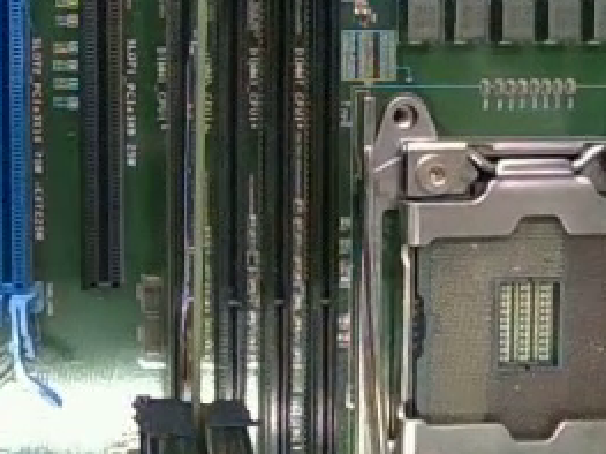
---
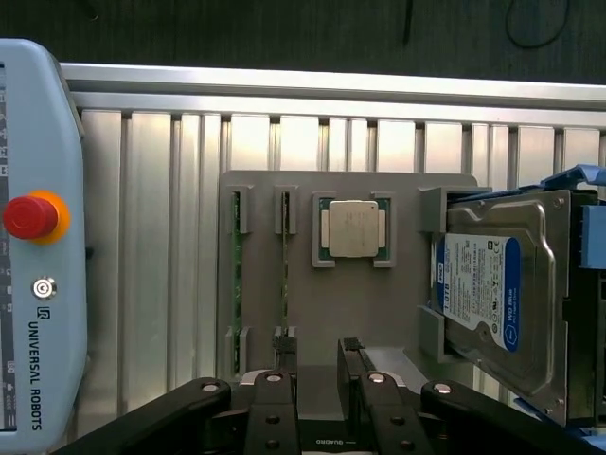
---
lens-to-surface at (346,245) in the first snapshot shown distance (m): 0.21
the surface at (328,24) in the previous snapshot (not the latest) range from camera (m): 0.20
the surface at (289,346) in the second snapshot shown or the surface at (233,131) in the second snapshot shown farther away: surface at (233,131) in the second snapshot shown
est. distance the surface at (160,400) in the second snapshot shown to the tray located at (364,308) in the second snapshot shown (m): 0.23
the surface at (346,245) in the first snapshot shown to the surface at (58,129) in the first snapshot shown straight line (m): 0.07
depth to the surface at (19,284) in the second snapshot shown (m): 0.26
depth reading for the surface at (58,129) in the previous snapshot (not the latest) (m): 0.19
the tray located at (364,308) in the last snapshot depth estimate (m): 0.30
